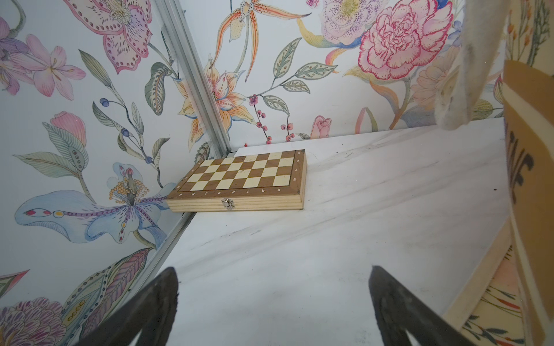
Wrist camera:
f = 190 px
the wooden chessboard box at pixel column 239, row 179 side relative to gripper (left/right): left
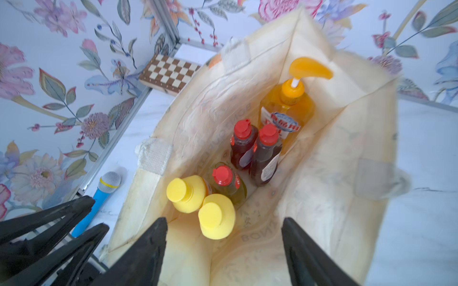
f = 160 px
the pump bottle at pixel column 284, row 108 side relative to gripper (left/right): right
